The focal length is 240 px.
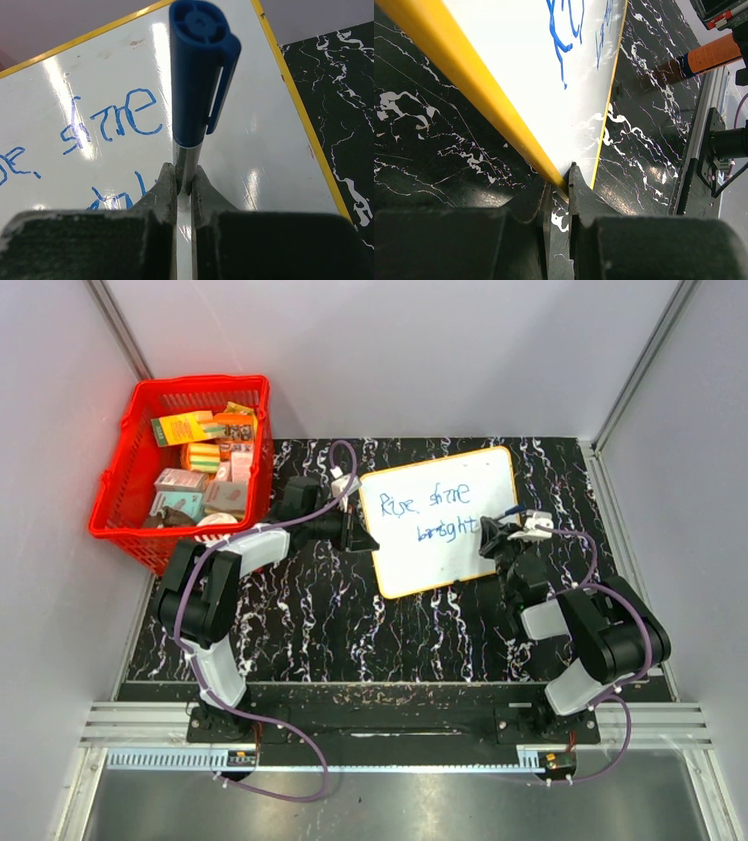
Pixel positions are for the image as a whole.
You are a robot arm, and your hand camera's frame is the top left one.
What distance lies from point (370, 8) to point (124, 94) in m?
0.464

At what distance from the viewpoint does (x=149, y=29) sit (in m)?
0.204

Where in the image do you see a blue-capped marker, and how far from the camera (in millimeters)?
(202, 65), 48 millimeters

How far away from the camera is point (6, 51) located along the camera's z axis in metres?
0.536

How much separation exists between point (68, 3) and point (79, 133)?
1.211 feet

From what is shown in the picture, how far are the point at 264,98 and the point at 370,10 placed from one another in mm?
395

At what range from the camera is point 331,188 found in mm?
169

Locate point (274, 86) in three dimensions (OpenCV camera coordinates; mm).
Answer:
(67, -41, 182)

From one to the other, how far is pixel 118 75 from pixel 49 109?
0.072 m

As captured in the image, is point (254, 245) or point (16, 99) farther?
point (16, 99)

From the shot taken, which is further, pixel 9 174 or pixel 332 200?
pixel 9 174

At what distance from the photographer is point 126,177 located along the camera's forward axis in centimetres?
19.6

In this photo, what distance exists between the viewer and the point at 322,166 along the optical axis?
0.560 ft

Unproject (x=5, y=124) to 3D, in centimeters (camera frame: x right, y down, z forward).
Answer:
(-16.9, -1.5, 22.1)

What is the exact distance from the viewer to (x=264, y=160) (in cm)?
17.7

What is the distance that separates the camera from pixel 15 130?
0.219m

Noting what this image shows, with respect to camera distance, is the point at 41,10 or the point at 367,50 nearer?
the point at 367,50

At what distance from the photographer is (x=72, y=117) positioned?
210 millimetres
